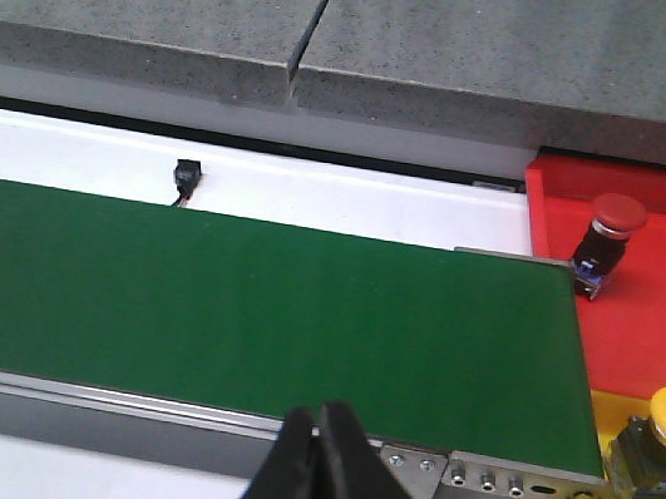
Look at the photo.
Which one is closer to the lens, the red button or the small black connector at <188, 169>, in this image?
It looks like the red button is nearer.

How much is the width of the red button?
Roughly 0.035 m.

